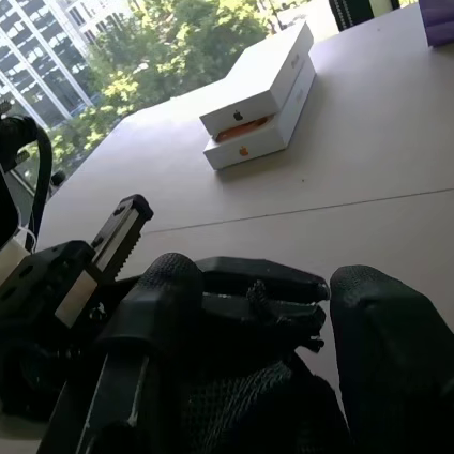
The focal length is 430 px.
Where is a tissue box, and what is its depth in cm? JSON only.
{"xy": [263, 136], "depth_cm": 40.9}
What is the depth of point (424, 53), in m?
0.413
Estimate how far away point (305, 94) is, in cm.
46.5
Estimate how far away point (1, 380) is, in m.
0.130
